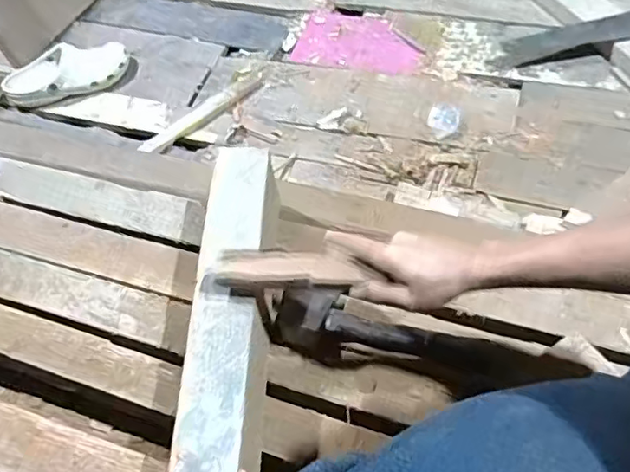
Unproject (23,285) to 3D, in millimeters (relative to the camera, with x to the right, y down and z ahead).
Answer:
(-427, 73, 821)

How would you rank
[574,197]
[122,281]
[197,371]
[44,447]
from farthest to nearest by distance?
[574,197] → [122,281] → [44,447] → [197,371]

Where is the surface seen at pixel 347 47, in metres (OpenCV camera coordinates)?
(0.075, -0.446, 1.342)

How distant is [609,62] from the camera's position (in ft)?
3.96

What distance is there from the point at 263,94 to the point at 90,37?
0.54 meters

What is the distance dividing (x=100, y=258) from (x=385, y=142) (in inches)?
23.28

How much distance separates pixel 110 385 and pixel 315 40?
96.0 cm

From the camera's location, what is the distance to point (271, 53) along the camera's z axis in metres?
1.36

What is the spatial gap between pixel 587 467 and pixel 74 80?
127.4 centimetres

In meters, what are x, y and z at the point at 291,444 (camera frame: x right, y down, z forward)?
(-0.028, 0.249, 0.665)

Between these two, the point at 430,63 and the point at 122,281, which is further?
the point at 430,63

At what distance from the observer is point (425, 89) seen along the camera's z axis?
1.23 metres

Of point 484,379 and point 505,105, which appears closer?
point 484,379

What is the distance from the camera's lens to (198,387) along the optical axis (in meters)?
0.58

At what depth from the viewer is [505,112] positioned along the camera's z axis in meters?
1.16

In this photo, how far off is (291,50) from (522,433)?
4.016ft

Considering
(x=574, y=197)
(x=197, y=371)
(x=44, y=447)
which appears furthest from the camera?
(x=574, y=197)

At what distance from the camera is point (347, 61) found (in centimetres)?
130.8

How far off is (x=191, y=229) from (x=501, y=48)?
0.84m

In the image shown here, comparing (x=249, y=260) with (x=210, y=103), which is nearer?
(x=249, y=260)

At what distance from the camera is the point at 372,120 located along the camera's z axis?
3.834ft

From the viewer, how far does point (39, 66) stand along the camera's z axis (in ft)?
4.15

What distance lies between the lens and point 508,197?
39.81 inches
